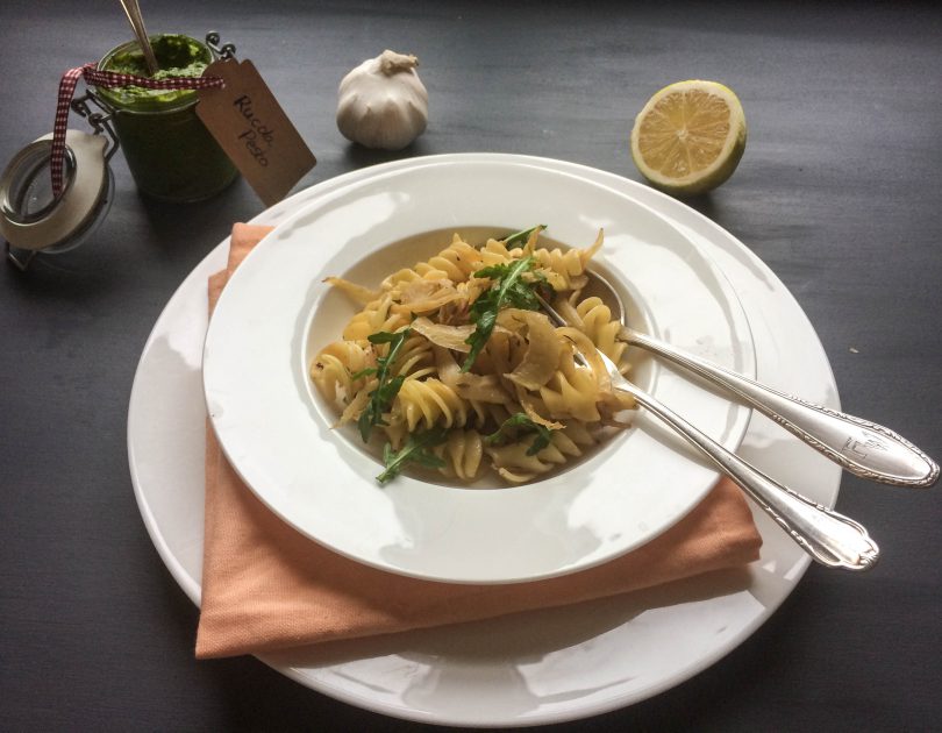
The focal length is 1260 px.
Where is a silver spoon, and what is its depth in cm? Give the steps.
Location: (799, 415)
Edges: (586, 290), (932, 482)
Size in pixels = sqrt((932 - 586)^2 + (482 - 290)^2) = 396 px
Actual size ≈ 16.8 cm
Distance = focal length * actual size / size in pixels = 1260 * 16.8 / 396 = 53.5 cm
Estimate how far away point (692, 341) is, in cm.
58.1
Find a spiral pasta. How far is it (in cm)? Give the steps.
Location: (478, 360)
Edges: (311, 369), (622, 353)
Size in pixels = sqrt((622 - 311)^2 + (369 - 353)^2) = 311 px
Actual size ≈ 14.2 cm
Distance = focal length * actual size / size in pixels = 1260 * 14.2 / 311 = 57.5 cm
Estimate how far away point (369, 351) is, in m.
0.578
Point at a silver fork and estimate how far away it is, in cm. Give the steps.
Location: (761, 489)
Edges: (537, 296), (872, 566)
Size in pixels = sqrt((872 - 537)^2 + (566 - 296)^2) = 430 px
Actual size ≈ 17.3 cm
Distance = focal length * actual size / size in pixels = 1260 * 17.3 / 430 = 50.7 cm
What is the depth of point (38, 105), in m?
0.821
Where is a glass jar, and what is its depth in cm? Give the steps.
Location: (165, 122)
Edges: (135, 41), (191, 200)
Size in pixels = sqrt((191 - 135)^2 + (200 - 41)^2) = 169 px
Actual size ≈ 9.5 cm
Distance = focal length * actual size / size in pixels = 1260 * 9.5 / 169 = 70.8 cm
